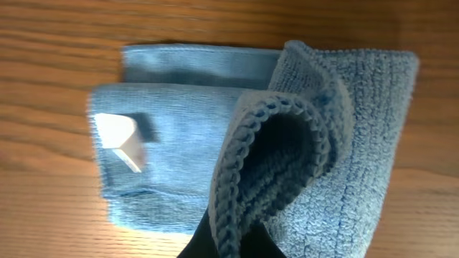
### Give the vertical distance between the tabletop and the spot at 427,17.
0.0 centimeters.

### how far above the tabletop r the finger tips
6.2 centimeters.

